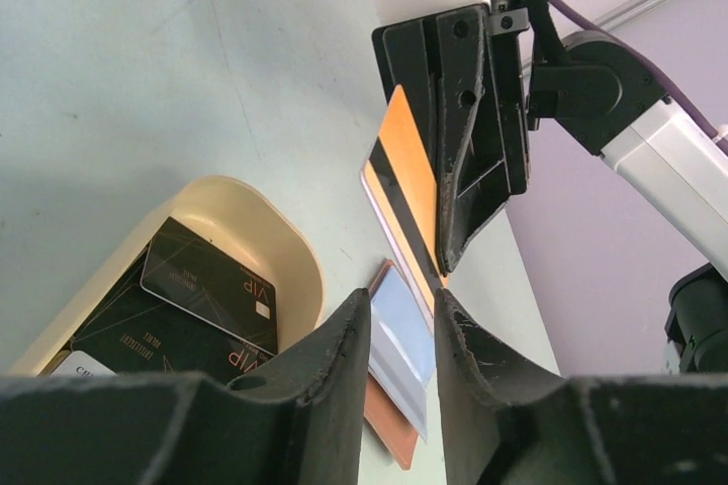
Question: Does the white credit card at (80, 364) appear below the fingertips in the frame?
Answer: Yes.

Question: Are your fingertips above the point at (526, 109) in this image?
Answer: No.

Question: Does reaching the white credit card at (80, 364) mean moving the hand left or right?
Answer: Easy: left.

